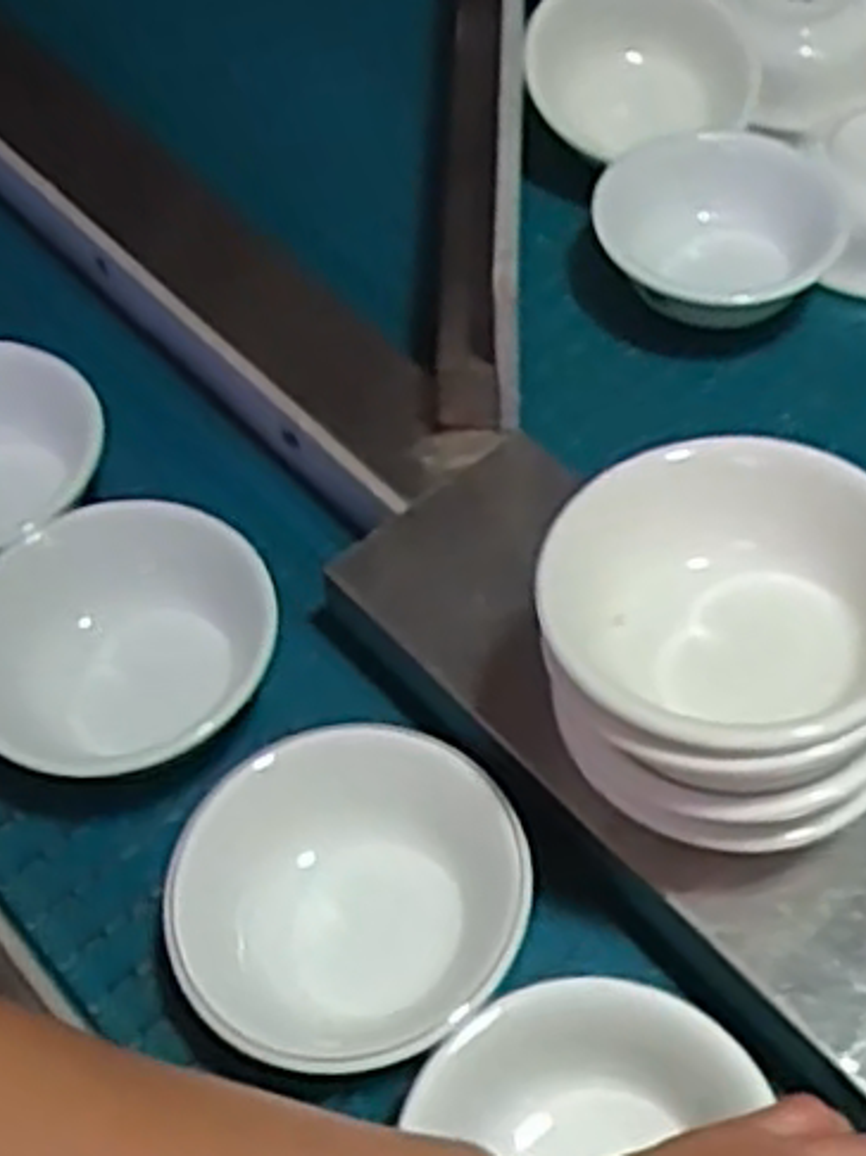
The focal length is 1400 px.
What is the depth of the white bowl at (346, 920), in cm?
46.0
